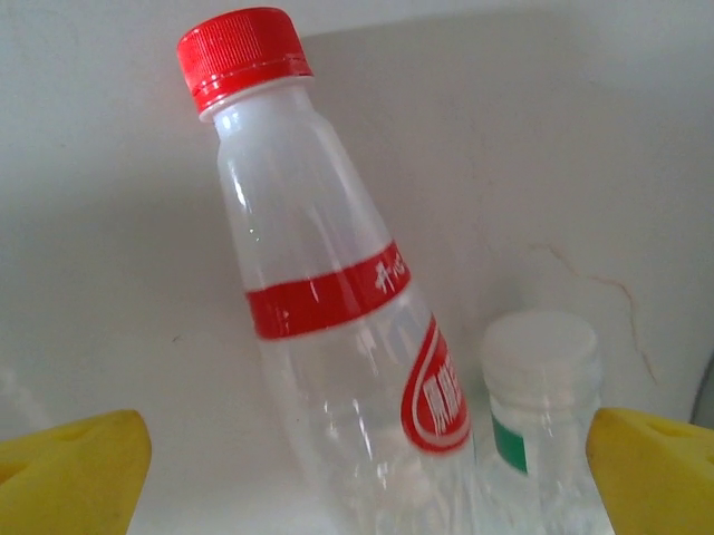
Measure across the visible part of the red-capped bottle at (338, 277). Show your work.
True span ≈ 4.1 cm
Edge pixels: (252, 311), (400, 253)
Span in pixels = √((400 - 252)² + (311 - 253)²) = 159 px
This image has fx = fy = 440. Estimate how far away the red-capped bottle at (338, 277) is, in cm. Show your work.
Depth = focal length · true span / span in pixels = 440 · 4.1 / 159 = 11.3 cm
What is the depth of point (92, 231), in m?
0.120
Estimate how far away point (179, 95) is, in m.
0.120
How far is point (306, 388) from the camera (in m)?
0.109
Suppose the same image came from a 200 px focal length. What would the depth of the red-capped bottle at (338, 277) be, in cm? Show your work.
Depth = focal length · true span / span in pixels = 200 · 4.1 / 159 = 5.2 cm
